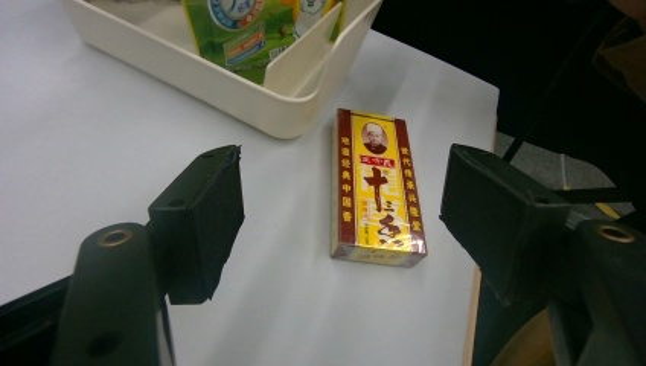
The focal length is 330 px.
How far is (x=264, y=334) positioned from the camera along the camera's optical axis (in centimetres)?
18.3

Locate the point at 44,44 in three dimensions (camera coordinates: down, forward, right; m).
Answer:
(-0.115, 0.272, -0.230)

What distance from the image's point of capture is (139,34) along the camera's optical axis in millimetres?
230

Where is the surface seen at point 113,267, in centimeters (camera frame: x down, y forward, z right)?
(1.6, 6.4, -4.1)

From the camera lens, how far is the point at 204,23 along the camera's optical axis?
0.693 feet

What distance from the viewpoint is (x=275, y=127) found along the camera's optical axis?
0.817 feet

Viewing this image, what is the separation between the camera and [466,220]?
0.094 meters

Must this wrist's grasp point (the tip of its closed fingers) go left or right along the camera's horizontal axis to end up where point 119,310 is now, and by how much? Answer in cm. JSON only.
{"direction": "left", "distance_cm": 3.8}

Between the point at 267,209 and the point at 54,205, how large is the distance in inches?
5.04

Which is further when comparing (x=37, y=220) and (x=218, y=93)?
(x=218, y=93)

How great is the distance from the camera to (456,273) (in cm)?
23.3

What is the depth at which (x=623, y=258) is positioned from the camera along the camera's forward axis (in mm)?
60

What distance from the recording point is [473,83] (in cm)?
38.5

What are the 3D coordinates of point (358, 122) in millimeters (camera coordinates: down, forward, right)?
(-48, 265, 29)

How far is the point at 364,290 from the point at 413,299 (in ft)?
0.110

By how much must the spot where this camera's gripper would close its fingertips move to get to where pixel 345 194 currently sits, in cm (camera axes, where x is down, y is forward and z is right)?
(1.2, 11.5, 1.0)

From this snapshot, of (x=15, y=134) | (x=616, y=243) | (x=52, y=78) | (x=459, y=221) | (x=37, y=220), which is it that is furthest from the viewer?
(x=52, y=78)

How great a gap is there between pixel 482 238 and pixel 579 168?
179.7 centimetres

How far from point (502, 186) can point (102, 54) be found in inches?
12.82

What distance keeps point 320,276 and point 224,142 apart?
0.126 meters

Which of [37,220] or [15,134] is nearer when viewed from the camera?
[37,220]

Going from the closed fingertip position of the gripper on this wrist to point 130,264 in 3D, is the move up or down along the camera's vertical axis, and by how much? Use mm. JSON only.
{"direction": "down", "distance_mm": 21}

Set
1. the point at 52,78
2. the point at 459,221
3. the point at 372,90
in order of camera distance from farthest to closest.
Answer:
the point at 372,90 → the point at 52,78 → the point at 459,221

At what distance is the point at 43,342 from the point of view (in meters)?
0.063

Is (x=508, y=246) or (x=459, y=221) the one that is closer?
(x=508, y=246)

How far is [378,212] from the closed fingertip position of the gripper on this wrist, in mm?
119

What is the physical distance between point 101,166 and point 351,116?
0.183 meters
